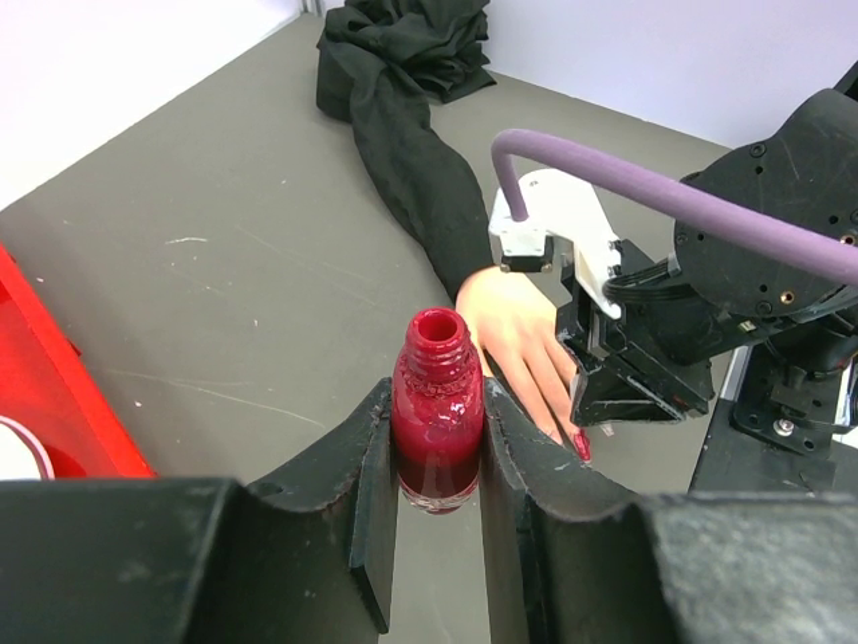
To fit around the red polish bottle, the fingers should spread 18 mm.
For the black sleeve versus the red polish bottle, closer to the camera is the red polish bottle.
